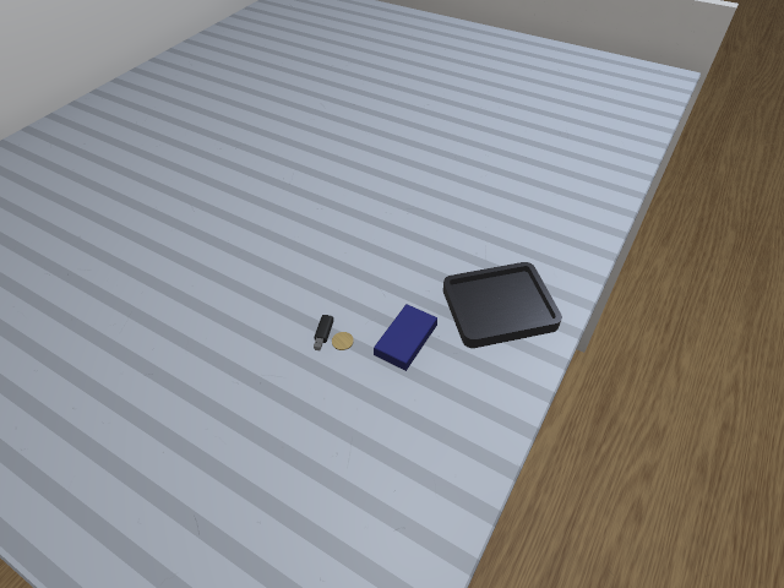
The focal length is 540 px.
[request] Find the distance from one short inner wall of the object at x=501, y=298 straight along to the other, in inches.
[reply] 3.9
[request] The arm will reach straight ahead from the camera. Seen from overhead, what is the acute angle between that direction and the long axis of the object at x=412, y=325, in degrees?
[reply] 32
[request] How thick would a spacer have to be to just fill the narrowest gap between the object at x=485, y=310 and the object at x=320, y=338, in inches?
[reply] 5.3
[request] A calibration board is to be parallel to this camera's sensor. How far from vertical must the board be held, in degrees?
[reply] 49
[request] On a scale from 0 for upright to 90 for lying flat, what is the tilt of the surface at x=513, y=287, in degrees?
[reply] 90
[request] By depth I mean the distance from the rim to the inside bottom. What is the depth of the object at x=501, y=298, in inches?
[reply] 0.4
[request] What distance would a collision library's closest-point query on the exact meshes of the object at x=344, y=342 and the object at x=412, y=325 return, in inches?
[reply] 1.1
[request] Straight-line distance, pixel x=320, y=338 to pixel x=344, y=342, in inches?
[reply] 1.1
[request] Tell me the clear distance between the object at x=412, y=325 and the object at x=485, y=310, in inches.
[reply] 0.8
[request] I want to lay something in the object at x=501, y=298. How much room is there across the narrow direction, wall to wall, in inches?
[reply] 3.3
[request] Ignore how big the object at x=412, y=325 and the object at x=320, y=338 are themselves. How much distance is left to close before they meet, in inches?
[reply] 2.2
